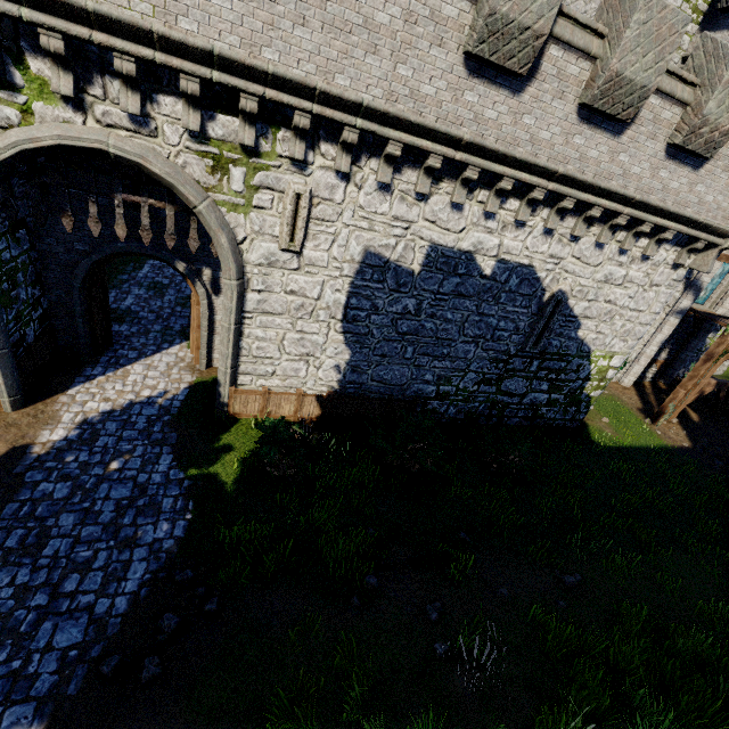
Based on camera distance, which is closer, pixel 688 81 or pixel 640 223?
pixel 688 81

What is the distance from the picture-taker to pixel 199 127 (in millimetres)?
6961

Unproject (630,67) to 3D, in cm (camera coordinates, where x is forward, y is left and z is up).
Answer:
(746, -545, 608)

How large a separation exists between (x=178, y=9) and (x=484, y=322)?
9829mm

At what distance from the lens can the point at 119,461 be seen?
8695 millimetres

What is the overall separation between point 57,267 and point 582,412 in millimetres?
18995

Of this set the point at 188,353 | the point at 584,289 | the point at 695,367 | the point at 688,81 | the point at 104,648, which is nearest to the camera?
the point at 104,648

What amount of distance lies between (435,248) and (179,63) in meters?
6.48

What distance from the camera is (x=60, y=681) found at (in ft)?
17.7

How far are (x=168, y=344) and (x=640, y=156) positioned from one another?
15306 millimetres

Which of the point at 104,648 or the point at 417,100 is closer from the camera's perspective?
the point at 104,648

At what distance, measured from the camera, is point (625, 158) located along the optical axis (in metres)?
9.08

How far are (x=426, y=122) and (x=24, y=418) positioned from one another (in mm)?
11701

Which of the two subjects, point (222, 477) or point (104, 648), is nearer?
point (104, 648)

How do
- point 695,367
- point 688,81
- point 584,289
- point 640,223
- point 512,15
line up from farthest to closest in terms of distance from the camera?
point 695,367 → point 584,289 → point 640,223 → point 688,81 → point 512,15

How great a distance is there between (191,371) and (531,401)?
12465mm

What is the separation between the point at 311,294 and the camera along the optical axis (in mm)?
9539

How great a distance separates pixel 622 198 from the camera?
9.70 m

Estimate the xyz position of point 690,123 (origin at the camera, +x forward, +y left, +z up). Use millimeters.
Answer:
(8609, -7708, 5690)

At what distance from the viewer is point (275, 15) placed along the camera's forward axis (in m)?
6.14

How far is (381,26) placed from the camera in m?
6.55

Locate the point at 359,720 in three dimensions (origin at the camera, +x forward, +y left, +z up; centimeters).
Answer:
(542, 8, -529)

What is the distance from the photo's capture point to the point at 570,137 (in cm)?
846
